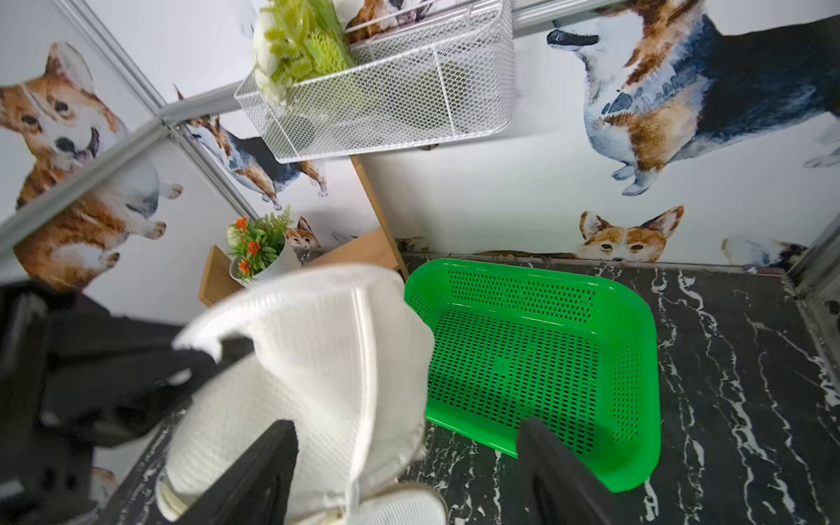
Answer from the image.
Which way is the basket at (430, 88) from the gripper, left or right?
right

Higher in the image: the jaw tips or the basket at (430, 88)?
the basket at (430, 88)

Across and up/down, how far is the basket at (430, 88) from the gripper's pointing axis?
right 2.4 cm, up 10.9 cm

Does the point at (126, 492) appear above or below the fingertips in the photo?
below

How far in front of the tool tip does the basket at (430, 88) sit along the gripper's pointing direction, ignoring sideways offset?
34.9 cm

